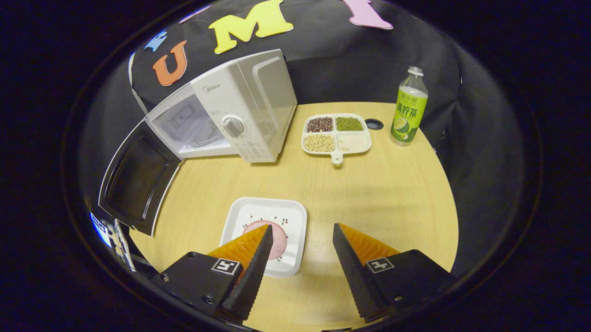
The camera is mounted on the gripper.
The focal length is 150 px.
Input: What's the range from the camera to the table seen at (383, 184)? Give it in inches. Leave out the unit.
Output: 9.6
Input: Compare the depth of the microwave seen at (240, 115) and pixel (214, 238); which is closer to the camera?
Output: microwave seen at (240, 115)
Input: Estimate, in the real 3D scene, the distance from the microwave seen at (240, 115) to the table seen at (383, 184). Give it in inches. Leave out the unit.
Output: 11.1
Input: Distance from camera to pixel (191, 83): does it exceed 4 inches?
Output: Yes.
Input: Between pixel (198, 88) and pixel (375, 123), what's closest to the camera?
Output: pixel (198, 88)
